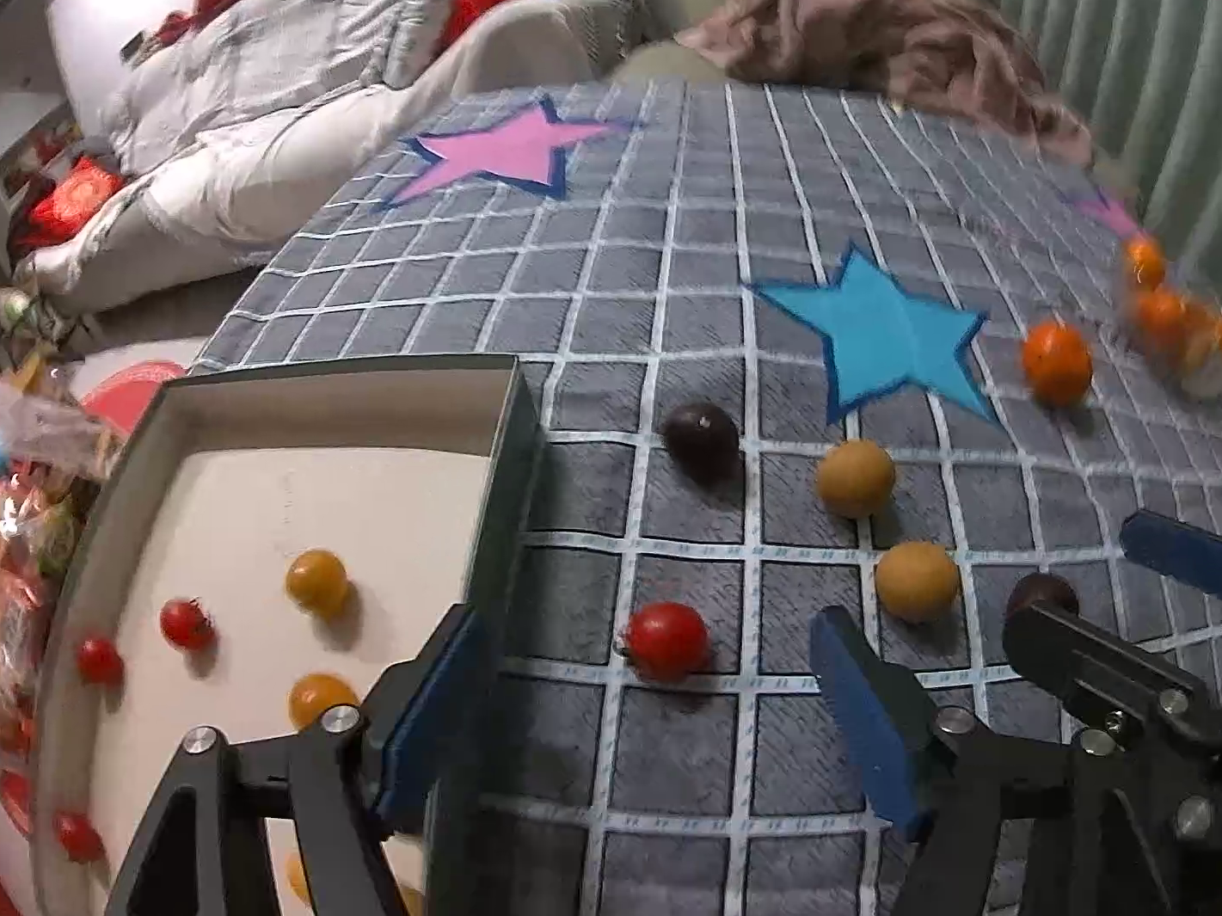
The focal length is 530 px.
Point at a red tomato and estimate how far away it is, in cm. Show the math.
Location: (668, 638)
Edge pixels: (624, 641), (708, 641)
Size in the image = 708 - 624 = 84 px
Actual size ≈ 2.3 cm
Depth = focal length × actual size / size in the image = 530 × 2.3 / 84 = 14.5 cm
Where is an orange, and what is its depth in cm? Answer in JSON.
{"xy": [1055, 355], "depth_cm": 18.2}
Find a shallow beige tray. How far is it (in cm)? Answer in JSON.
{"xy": [391, 464], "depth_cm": 18.9}
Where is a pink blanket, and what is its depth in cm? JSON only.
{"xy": [941, 60], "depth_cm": 57.0}
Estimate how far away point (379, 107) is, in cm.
75.9
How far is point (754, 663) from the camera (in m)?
0.149
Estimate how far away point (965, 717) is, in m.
0.071
